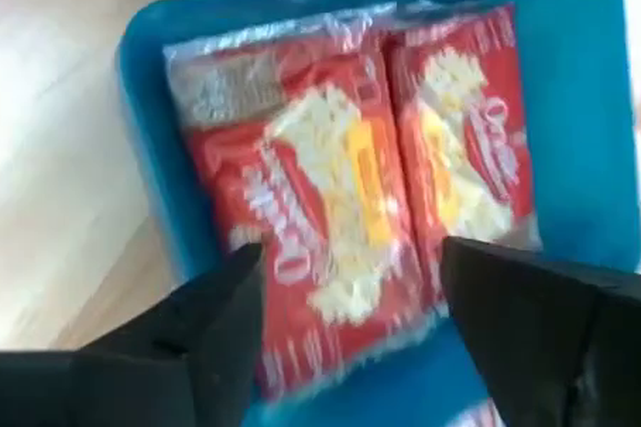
if the hand moves 70 mm straight ahead, does it still fall short of the tray @ column 590, row 91
True or false? -> true
Is the tray @ column 590, row 91 leftward or rightward of the gripper? -> right
